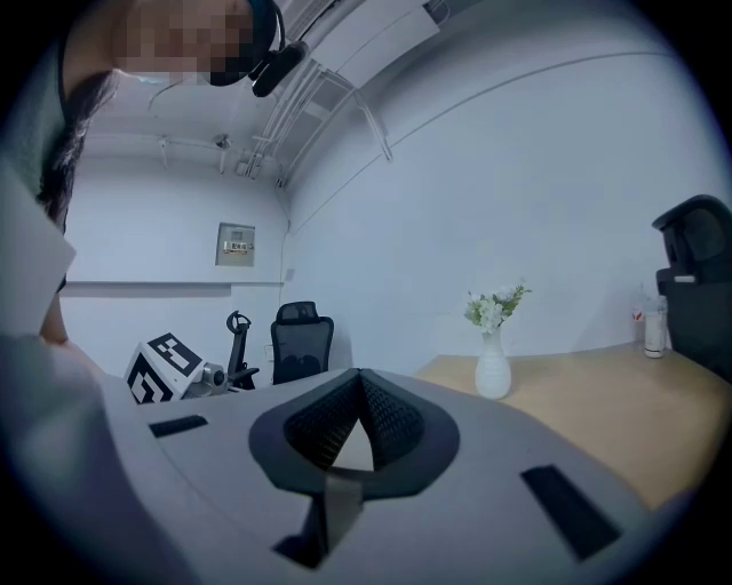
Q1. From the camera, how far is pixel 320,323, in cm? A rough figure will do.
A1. 128 centimetres.

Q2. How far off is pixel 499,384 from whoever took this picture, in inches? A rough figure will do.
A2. 14 inches.

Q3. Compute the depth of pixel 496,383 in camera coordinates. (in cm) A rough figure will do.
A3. 35 centimetres.

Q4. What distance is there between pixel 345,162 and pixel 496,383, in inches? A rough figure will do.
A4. 72 inches.

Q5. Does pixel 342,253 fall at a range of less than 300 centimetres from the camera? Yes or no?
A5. Yes.

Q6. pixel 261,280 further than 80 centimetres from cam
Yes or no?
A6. Yes.

